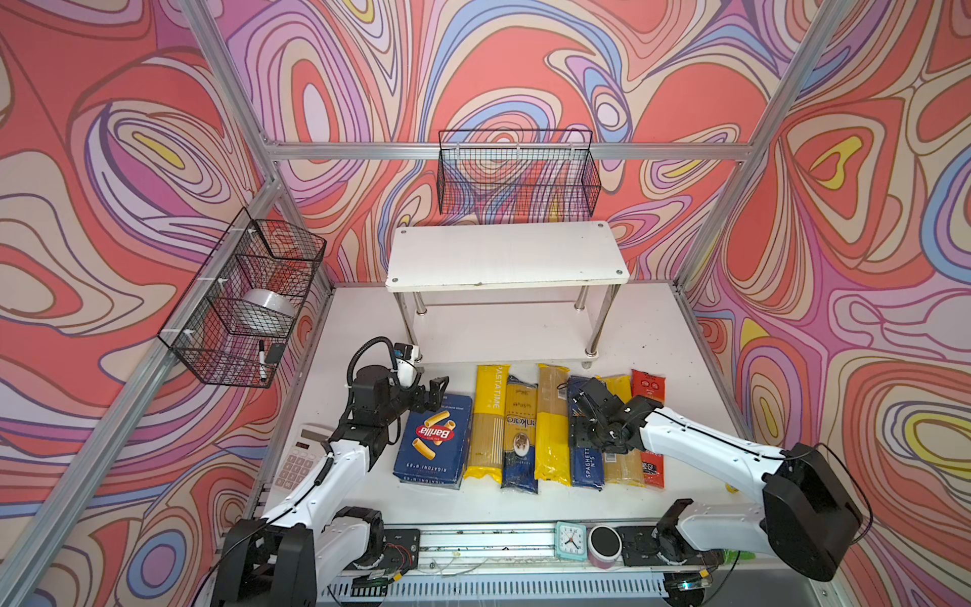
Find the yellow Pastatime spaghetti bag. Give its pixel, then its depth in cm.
(488, 428), 89.2 cm
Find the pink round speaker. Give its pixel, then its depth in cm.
(604, 543), 71.0 cm
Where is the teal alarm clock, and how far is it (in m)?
(570, 537), 0.747 m
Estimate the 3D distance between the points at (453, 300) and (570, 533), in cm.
72.4
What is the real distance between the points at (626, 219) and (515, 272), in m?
0.53
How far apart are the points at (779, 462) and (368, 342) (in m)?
0.60
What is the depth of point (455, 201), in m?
1.06
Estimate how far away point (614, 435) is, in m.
0.63
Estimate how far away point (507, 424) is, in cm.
89.8
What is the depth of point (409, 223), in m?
1.11
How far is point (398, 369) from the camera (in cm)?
74.2
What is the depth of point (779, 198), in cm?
86.5
